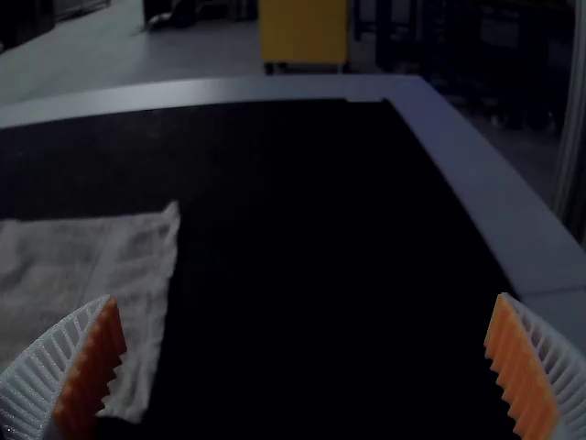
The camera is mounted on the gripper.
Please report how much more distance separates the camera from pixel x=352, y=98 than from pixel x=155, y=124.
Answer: roughly 0.127 m
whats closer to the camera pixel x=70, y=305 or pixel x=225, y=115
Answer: pixel x=70, y=305
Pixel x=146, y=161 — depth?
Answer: roughly 0.666 m
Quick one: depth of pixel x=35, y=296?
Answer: roughly 0.397 m
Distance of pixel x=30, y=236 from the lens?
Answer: roughly 0.480 m
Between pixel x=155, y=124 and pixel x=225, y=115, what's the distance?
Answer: roughly 0.122 m
